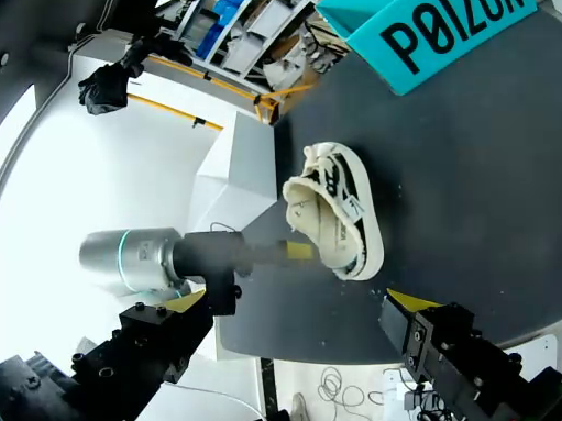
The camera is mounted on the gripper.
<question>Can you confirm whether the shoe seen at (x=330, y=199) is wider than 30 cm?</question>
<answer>No</answer>
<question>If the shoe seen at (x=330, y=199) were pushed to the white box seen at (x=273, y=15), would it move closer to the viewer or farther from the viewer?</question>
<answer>Farther</answer>
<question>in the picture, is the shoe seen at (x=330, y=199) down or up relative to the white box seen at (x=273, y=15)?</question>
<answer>Down</answer>
